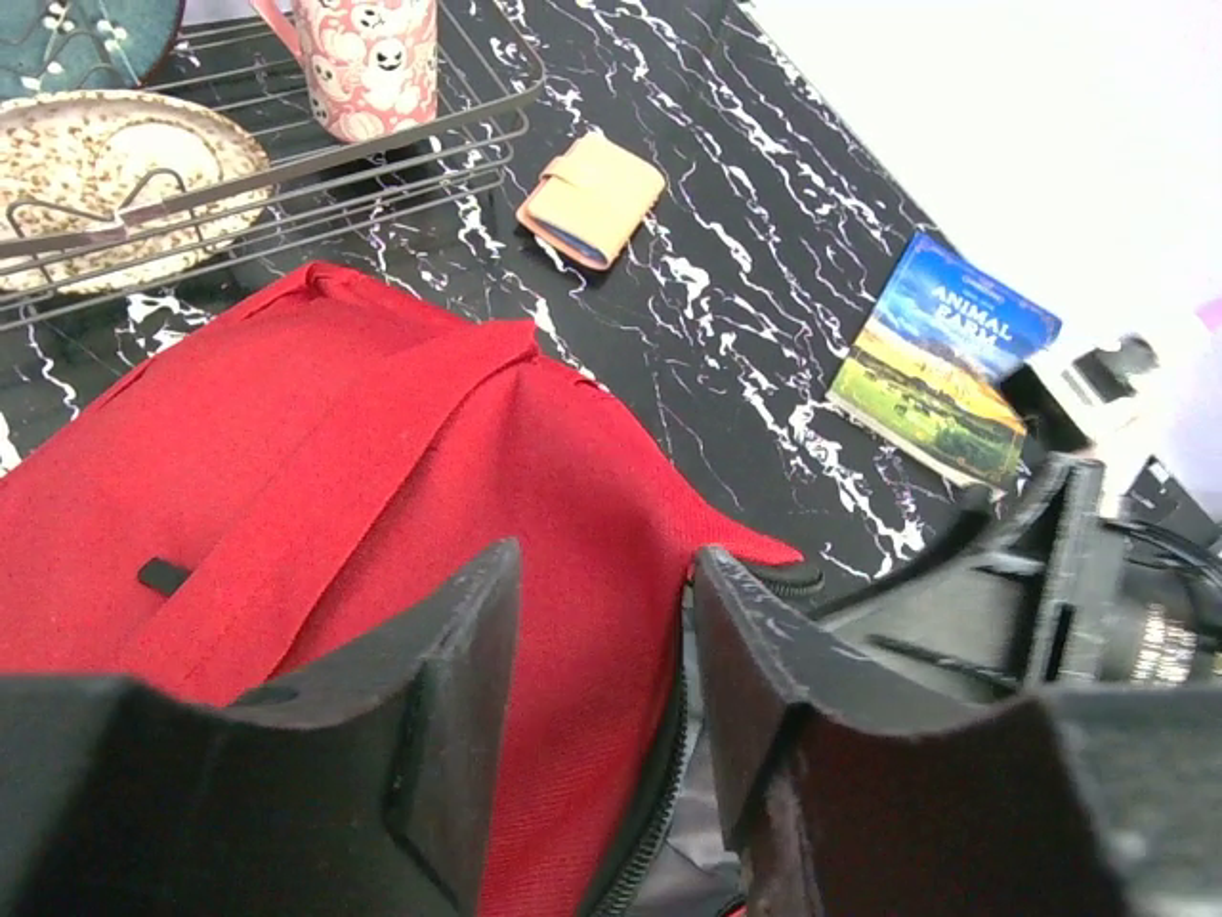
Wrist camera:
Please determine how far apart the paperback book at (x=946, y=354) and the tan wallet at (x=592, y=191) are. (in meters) 0.303 m
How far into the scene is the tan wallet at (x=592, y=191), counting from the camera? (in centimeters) 55.1 cm
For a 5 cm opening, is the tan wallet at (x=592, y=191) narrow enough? no
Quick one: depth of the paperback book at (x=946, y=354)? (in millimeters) 585 mm
